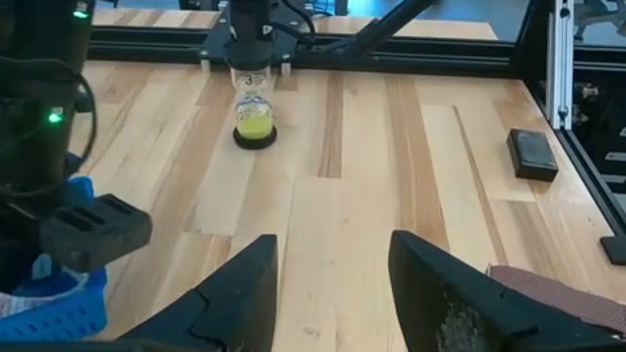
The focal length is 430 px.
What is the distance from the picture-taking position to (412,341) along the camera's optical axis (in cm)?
9.1

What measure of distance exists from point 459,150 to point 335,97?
0.161 meters

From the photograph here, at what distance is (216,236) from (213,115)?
0.596 feet

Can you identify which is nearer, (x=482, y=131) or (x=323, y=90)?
(x=482, y=131)

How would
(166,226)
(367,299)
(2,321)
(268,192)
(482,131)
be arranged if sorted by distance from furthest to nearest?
(482,131) → (268,192) → (166,226) → (367,299) → (2,321)

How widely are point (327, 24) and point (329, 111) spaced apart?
251 millimetres

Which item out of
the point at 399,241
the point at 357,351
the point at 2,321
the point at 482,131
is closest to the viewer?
the point at 399,241

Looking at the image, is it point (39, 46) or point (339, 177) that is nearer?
point (39, 46)

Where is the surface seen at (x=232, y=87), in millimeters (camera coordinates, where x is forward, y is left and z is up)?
(540, 102, 111)

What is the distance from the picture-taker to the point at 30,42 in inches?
7.99

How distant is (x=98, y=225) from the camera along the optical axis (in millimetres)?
220

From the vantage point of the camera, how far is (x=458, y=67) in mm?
567

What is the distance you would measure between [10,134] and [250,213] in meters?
0.201

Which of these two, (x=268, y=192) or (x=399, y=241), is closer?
(x=399, y=241)

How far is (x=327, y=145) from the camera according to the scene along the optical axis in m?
0.454

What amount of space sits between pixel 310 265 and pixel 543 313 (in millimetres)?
279

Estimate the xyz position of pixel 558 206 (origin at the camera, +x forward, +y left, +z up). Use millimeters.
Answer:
(393, -219, -27)

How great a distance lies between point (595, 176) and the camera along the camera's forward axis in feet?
1.400

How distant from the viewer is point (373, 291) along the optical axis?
0.322 meters

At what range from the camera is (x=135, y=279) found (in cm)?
32.4

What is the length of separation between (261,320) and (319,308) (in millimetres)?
241

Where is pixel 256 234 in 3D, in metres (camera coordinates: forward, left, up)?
(0.361, 0.048, -0.049)

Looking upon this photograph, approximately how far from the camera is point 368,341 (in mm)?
292
